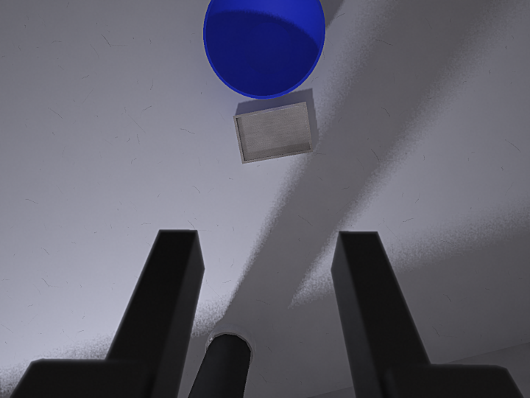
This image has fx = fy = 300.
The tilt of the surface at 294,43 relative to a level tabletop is 37°.
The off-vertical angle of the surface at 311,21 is 30°.
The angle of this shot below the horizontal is 76°.
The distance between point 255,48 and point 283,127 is 5 inches.
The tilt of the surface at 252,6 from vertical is 43°.
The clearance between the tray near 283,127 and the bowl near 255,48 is 1 inch.
